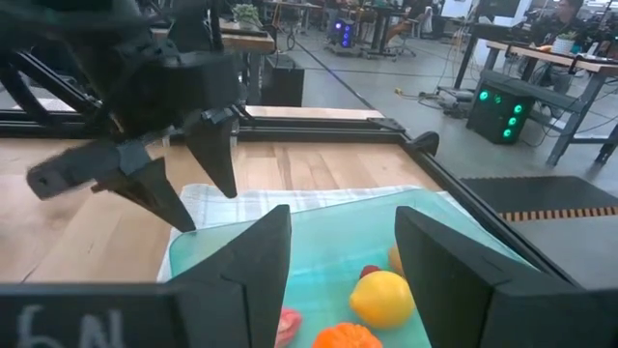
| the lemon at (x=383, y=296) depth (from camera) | 24.1 cm |
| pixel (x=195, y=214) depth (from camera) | 34.8 cm |
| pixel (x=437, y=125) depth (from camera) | 309.9 cm |
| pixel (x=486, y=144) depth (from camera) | 276.1 cm |
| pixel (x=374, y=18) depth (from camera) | 485.8 cm |
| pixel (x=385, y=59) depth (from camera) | 490.7 cm |
